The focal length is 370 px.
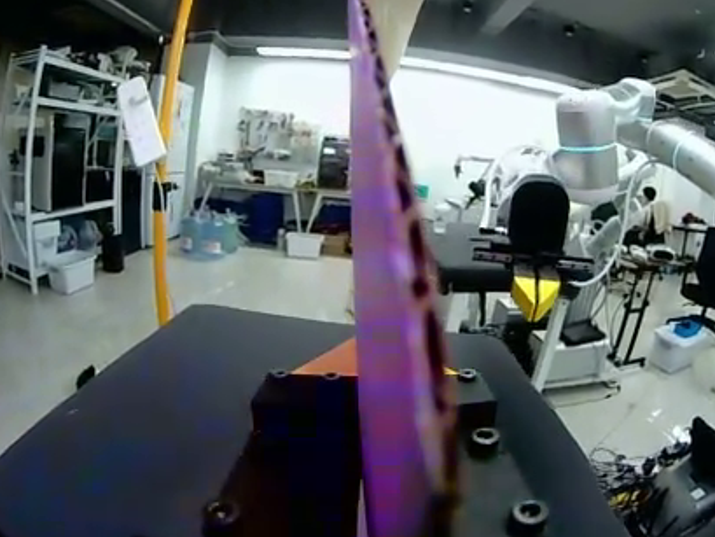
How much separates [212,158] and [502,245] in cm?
488.6

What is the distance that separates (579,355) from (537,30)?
4306 millimetres

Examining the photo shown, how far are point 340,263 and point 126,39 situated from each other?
382.9 centimetres

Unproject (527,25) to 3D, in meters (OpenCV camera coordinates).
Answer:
(2.245, -3.115, 3.698)

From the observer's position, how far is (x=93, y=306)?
83.56 inches

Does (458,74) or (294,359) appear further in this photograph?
(458,74)

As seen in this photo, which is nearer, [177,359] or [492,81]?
[177,359]

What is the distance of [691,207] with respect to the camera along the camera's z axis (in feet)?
12.98

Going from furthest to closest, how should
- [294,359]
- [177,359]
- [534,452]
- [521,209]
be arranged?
[294,359], [177,359], [534,452], [521,209]

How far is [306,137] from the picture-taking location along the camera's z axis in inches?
175.92

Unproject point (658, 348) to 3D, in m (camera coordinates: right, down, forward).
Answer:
(1.983, 0.655, 1.844)

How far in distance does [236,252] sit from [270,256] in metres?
0.38

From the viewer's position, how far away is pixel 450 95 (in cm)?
426.9

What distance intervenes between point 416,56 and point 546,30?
6.159 feet

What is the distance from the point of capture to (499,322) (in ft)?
7.27

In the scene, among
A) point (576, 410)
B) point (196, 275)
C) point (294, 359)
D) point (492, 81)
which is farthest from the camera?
point (492, 81)

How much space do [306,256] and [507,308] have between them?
2.49m

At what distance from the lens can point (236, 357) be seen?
0.59 meters

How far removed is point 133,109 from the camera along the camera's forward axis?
0.80 metres

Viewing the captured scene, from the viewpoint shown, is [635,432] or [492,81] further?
[492,81]

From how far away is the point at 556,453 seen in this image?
0.39 m

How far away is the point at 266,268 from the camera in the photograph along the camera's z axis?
11.660 ft

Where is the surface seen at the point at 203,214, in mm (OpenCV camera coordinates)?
(-1655, -532, 3697)
